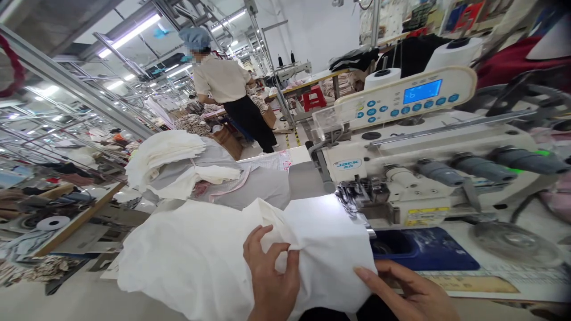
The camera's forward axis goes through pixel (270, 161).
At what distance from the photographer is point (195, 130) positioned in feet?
5.843

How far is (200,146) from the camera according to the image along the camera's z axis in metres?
0.554

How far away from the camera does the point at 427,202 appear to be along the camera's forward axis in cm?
20.1

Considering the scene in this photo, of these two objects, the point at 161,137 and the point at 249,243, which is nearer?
the point at 249,243

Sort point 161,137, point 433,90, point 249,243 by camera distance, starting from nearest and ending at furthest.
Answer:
point 433,90 → point 249,243 → point 161,137

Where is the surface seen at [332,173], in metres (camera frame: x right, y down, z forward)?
(0.086, 0.023, 0.195)

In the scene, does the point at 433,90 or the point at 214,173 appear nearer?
the point at 433,90

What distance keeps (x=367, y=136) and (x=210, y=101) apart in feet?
4.772

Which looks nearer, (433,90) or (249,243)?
(433,90)

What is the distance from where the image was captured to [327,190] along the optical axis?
20.4cm

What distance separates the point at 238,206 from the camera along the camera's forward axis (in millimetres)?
448

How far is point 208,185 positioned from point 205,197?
8.9cm

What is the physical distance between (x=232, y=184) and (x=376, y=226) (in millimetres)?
466

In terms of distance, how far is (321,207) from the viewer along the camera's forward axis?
25.3 cm

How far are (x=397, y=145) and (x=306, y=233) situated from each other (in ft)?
0.725

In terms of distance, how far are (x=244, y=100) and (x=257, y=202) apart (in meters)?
1.395

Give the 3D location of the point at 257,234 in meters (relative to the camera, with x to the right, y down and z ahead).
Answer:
(-0.024, 0.176, 0.257)

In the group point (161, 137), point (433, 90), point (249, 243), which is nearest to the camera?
point (433, 90)

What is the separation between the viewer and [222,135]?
1822 mm

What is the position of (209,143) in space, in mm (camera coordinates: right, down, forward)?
(-265, -105, 605)

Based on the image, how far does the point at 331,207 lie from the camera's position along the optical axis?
0.802 feet

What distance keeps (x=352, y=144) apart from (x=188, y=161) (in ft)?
1.722

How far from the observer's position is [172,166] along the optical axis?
1.575 ft
